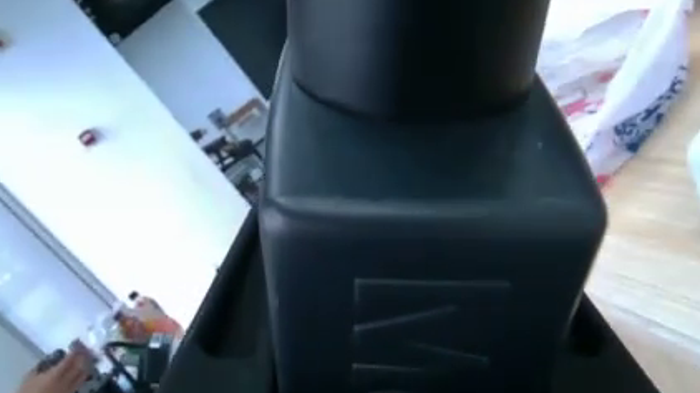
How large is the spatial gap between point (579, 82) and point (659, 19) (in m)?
0.163

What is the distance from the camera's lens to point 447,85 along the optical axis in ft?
0.205

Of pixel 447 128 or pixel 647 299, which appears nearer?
pixel 447 128

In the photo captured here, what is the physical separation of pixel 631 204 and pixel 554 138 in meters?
0.385

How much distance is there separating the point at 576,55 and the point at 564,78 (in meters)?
0.030

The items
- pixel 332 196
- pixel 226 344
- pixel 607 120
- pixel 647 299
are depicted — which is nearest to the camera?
pixel 332 196

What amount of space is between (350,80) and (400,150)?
0.033 ft

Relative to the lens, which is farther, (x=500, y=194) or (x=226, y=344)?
(x=226, y=344)

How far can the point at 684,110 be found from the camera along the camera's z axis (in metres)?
0.456

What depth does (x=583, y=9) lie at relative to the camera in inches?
22.35

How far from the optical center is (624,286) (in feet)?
1.136

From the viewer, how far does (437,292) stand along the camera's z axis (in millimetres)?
61

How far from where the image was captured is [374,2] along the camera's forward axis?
58mm

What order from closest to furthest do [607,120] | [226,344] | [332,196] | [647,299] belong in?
[332,196] < [226,344] < [647,299] < [607,120]

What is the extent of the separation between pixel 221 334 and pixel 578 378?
0.053 metres

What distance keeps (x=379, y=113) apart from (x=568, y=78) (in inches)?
24.54

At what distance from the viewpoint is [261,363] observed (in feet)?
0.254

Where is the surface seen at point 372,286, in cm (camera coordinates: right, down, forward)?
(0.2, 1.0, 6.0)

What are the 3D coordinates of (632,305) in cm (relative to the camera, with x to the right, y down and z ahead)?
(17.2, 6.7, 33.1)

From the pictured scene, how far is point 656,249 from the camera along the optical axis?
351 mm

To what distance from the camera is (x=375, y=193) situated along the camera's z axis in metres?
0.057

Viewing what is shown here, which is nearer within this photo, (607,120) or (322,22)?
(322,22)

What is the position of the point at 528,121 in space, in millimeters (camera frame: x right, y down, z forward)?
(22, -9, 67)
